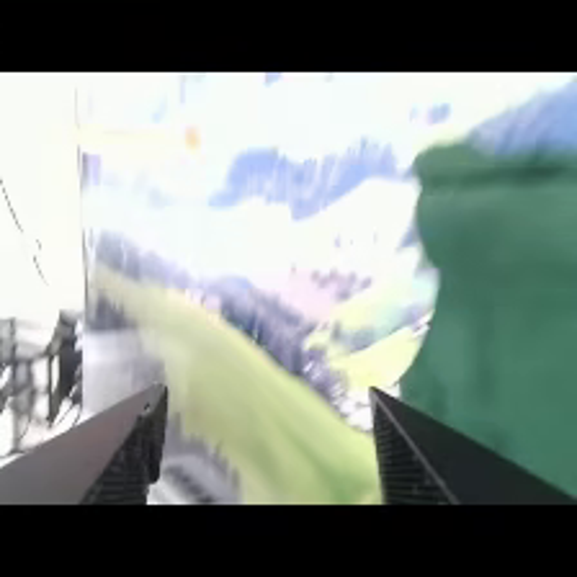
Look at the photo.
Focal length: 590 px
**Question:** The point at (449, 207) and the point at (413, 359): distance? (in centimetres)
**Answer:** Approximately 9.9cm.

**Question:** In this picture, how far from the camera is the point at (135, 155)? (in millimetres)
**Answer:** Approximately 661mm.

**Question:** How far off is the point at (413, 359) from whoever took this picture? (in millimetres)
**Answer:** Approximately 385mm.

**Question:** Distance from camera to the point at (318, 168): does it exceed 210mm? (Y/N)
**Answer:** Y.

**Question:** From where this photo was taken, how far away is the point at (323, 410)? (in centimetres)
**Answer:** Approximately 45.8cm.

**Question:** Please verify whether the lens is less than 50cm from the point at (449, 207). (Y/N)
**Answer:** Y.

